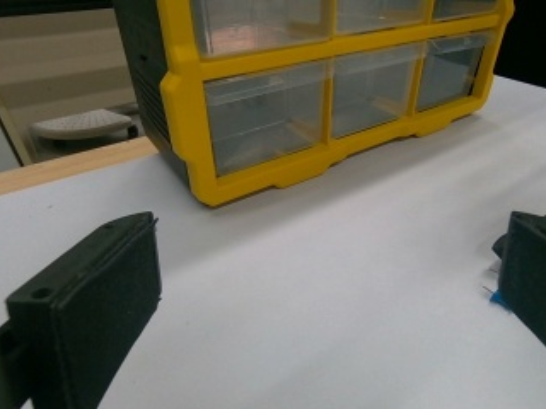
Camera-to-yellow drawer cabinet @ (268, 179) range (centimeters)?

Roughly 32.4 cm.

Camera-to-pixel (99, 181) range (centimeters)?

Roughly 36.1 cm.

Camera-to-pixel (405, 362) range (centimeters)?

Roughly 19.6 cm.

